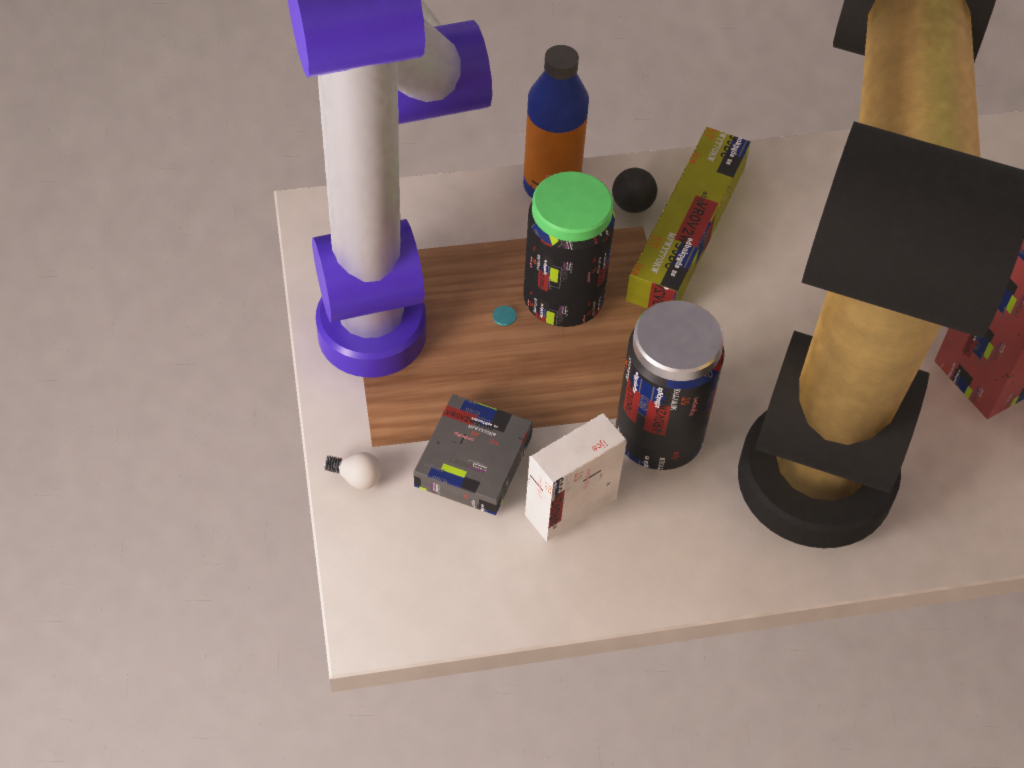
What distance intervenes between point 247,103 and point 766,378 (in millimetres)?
1326

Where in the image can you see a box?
[574,476]

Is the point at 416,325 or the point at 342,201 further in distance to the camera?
the point at 416,325

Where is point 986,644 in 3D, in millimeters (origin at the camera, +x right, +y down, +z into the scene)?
(599, 329, 1975)

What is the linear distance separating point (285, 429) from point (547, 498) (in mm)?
949

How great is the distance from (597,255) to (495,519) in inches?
9.48

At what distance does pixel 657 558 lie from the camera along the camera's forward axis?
1.28 m

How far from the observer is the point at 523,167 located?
1519mm

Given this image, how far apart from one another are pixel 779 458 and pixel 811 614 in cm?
12.9

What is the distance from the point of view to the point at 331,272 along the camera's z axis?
1.28m

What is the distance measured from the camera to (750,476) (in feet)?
4.23

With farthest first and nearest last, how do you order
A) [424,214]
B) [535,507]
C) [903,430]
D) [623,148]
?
[623,148] > [424,214] > [535,507] > [903,430]

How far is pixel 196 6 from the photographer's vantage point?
8.471ft

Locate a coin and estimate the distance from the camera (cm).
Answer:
(504, 315), 141.4 cm

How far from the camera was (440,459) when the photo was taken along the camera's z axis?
1299mm

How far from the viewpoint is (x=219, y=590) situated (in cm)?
198.3

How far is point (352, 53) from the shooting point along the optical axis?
104.1 centimetres

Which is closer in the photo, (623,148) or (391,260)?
(391,260)

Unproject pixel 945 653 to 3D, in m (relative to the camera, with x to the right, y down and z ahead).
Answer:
(0.545, 0.339, 1.966)
